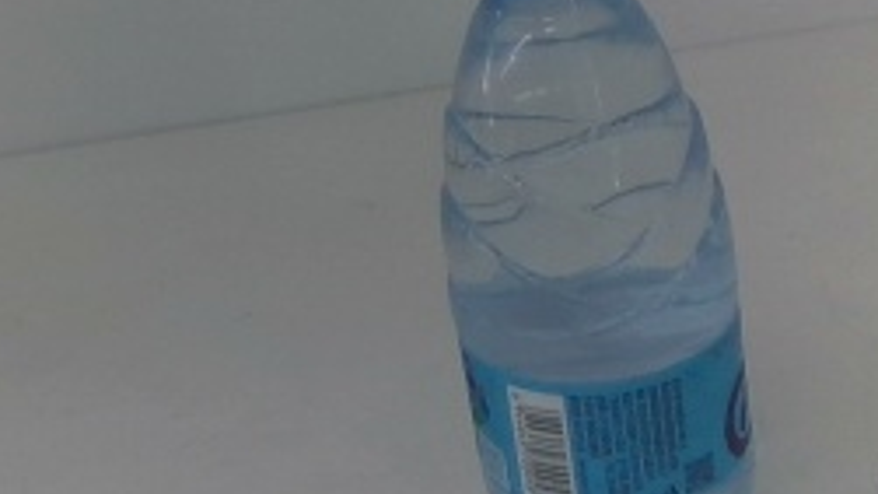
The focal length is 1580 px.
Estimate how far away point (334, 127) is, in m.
0.624
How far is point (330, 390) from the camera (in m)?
0.466
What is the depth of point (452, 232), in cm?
35.3
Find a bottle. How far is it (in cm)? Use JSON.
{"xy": [582, 201], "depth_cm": 33.0}
